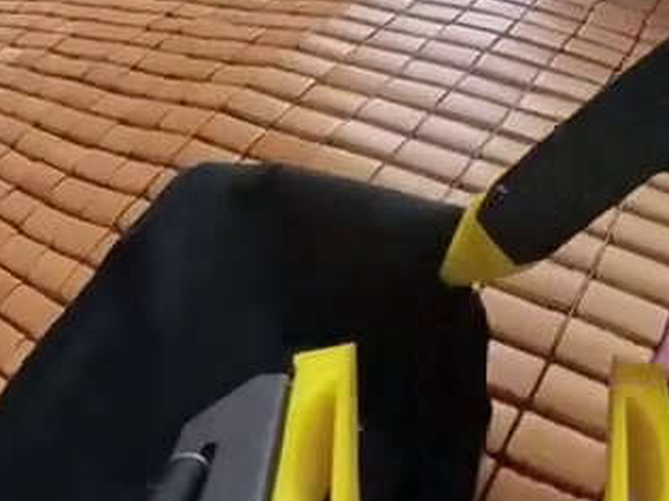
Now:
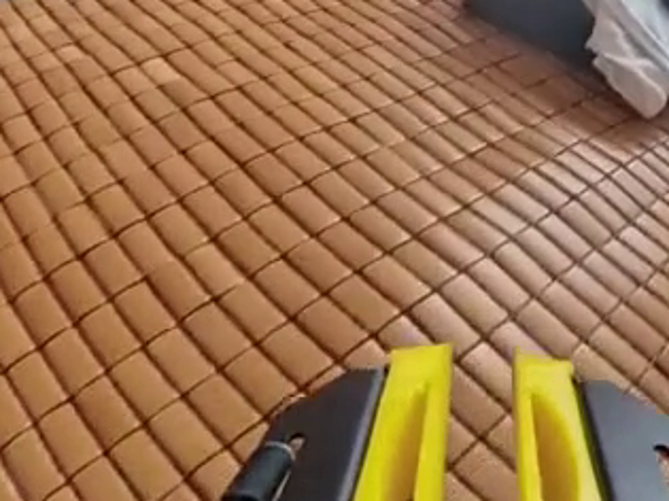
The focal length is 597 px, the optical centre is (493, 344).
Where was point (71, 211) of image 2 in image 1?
out of view
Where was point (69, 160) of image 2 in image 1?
out of view
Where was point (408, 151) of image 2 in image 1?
[220, 14]
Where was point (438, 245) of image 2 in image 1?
[251, 59]
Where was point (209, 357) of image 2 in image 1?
[70, 209]
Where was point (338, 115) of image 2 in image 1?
[156, 15]
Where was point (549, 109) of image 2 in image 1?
out of view
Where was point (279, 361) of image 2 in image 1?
[125, 186]
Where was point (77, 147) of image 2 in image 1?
out of view
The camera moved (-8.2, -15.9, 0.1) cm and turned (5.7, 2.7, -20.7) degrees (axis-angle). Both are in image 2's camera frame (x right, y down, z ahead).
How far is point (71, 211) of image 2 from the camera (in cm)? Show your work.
In image 1: out of view, so can't triangulate
Depth by eye ~ 35.1 cm
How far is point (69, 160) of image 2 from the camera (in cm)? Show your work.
In image 1: out of view, so can't triangulate
Depth by eye ~ 37.2 cm
